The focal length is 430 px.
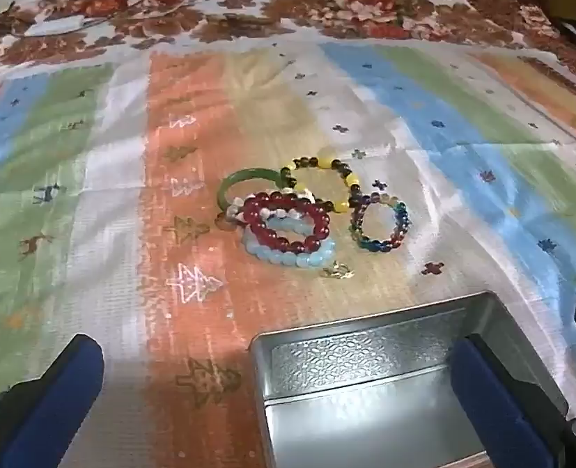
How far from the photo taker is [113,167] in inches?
16.99

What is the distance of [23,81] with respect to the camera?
62.5cm

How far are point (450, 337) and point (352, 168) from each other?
0.243m

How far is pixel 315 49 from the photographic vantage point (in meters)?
0.743

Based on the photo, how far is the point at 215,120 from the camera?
516 mm

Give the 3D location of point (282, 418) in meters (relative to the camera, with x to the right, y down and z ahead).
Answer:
(-0.003, 0.107, 0.233)

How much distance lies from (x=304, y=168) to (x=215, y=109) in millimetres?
177

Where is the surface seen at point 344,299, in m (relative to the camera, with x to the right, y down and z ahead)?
(0.042, 0.048, 0.313)

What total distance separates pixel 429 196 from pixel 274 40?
51.6 cm

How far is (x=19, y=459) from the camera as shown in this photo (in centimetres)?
6.1

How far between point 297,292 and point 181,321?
0.287ft

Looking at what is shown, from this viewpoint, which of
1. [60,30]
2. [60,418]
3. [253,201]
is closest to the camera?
[60,418]

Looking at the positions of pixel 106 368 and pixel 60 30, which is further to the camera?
pixel 60 30

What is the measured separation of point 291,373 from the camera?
0.742 ft

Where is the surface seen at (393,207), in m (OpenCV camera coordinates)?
(0.100, -0.024, 0.397)

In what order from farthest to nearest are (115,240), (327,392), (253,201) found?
(253,201) > (115,240) > (327,392)

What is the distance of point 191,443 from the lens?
220 millimetres

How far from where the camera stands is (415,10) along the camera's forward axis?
95.2 centimetres

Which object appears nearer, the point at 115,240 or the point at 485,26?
the point at 115,240

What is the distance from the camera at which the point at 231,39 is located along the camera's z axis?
30.18 inches

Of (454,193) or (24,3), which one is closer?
(454,193)

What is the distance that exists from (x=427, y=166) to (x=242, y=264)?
9.53 inches

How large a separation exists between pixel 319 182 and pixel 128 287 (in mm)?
214
